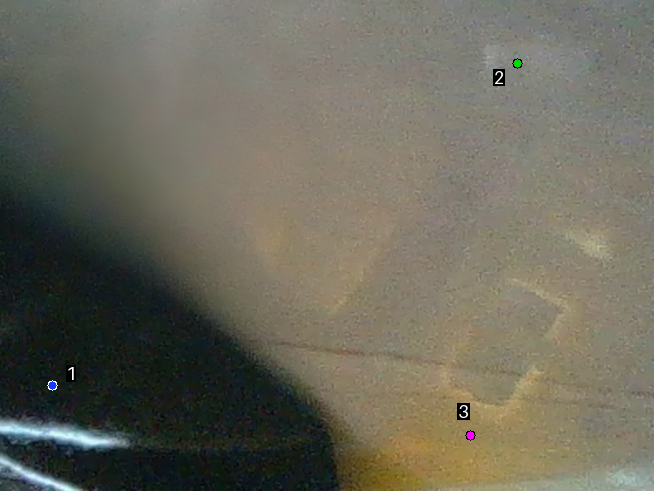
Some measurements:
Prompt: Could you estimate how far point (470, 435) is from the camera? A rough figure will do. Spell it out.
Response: Sixty-three millimetres.

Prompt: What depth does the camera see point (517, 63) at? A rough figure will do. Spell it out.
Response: Thirty millimetres.

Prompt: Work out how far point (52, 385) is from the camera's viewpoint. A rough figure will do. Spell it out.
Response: Sixty millimetres.

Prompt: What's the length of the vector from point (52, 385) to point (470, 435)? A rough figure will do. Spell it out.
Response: Forty millimetres.

